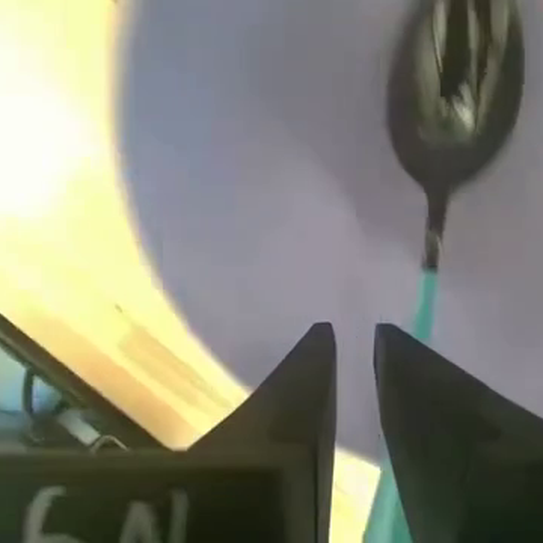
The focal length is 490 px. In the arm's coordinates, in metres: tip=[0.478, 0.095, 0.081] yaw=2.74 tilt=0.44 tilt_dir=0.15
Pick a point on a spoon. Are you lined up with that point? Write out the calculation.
Spoon: at (454, 104)
Spot straight below the gripper: (420, 203)
Gap right in the image ≈ 0.007 m
Gap up in the image ≈ 0.037 m
Image right, in the arm's axes = (cos(yaw), sin(yaw)) = (cos(2.74), sin(2.74)) = (-0.920, 0.391)
Image up, in the arm's axes = (-sin(yaw), cos(yaw)) = (-0.391, -0.920)
Move = gap right · image right + gap up · image up = 0.007 · (-0.920, 0.391) + 0.037 · (-0.391, -0.920) = (-0.021, -0.031) m
New position = tip + move = (0.478, 0.095) + (-0.021, -0.031) = (0.457, 0.064) m
Distance to move = √((-0.021)² + (-0.031)²) = 0.037 m
Lined up (within 0.02 m)? 0.037 ≥ 0.02, so no
